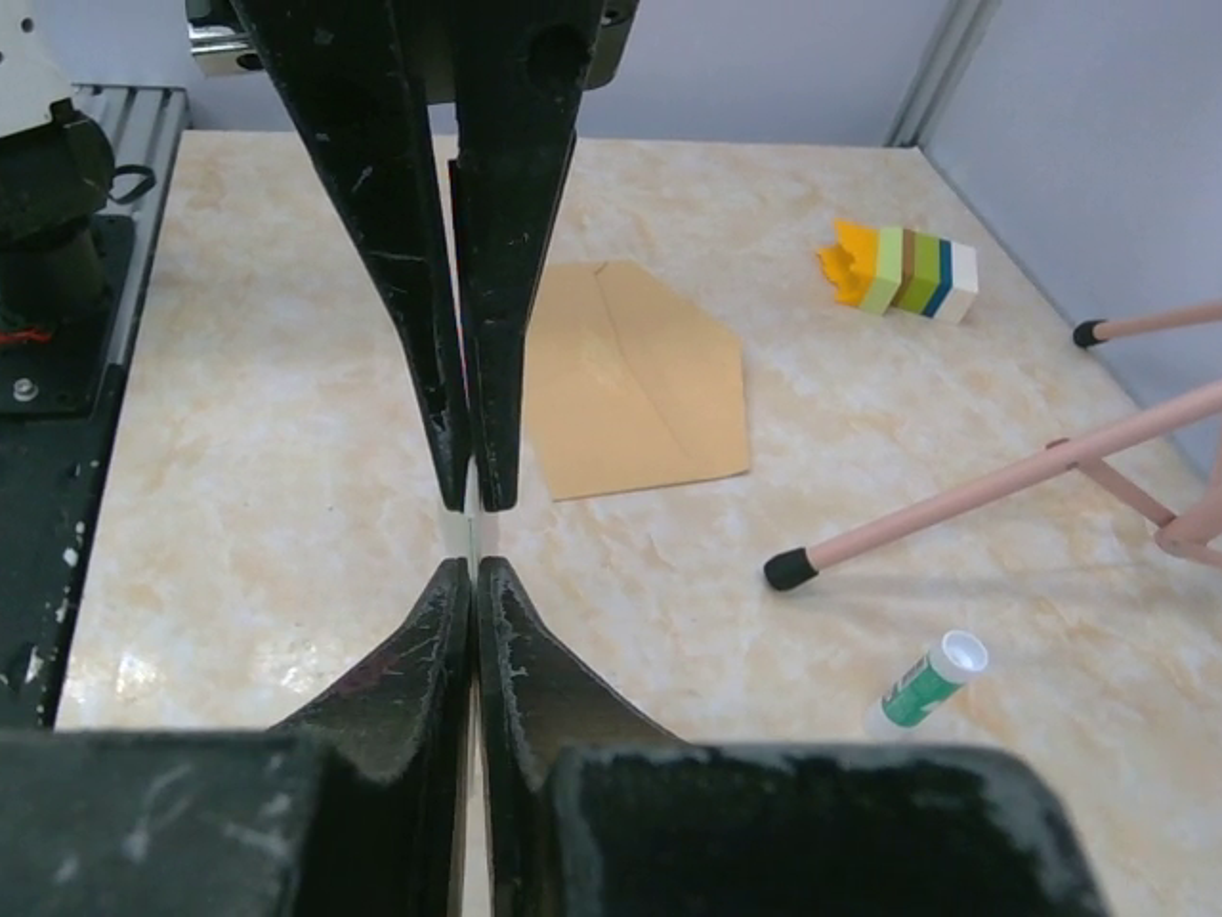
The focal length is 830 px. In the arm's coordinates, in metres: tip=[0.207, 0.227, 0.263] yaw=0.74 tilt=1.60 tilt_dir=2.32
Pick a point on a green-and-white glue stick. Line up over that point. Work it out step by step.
Green-and-white glue stick: pixel (955, 660)
Where the gripper would land: below the picture
Error right in the picture ≈ 0.228 m
Error up in the picture ≈ 0.090 m
Picture right, in the arm's axes = (cos(yaw), sin(yaw)) = (cos(0.74), sin(0.74)) = (0.738, 0.674)
Picture up, in the arm's axes = (-sin(yaw), cos(yaw)) = (-0.674, 0.738)
Move = error right × picture right + error up × picture up = 0.228 × (0.738, 0.674) + 0.090 × (-0.674, 0.738) = (0.108, 0.220) m
Goal = tip + move = (0.207, 0.227) + (0.108, 0.220) = (0.315, 0.447) m
Length of the move = √(0.108² + 0.220²) = 0.245 m
Lined up to begin with (within 0.02 m)? 0.245 ≥ 0.02, so no
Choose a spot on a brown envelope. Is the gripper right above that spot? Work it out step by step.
Brown envelope: pixel (636, 383)
Where the gripper would land: below the picture
Error right in the picture ≈ 0.131 m
Error up in the picture ≈ 0.327 m
Picture right, in the arm's axes = (cos(yaw), sin(yaw)) = (cos(0.74), sin(0.74)) = (0.738, 0.674)
Picture up, in the arm's axes = (-sin(yaw), cos(yaw)) = (-0.674, 0.738)
Move = error right × picture right + error up × picture up = 0.131 × (0.738, 0.674) + 0.327 × (-0.674, 0.738) = (-0.124, 0.330) m
Goal = tip + move = (0.207, 0.227) + (-0.124, 0.330) = (0.083, 0.557) m
Length of the move = √((-0.124)² + 0.330²) = 0.353 m
Lined up (within 0.02 m)? 0.353 ≥ 0.02, so no
